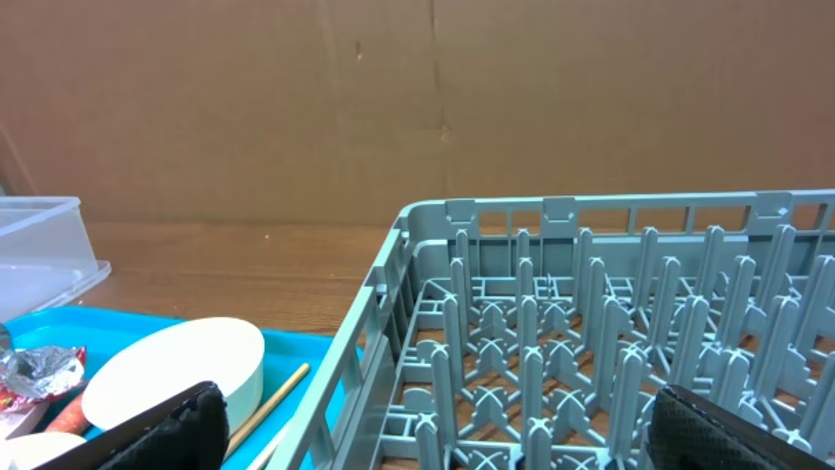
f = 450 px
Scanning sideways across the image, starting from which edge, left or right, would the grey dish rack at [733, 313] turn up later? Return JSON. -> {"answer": "left"}
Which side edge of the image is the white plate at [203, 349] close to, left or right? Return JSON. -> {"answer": "left"}
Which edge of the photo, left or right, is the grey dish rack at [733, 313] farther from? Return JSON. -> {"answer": "left"}
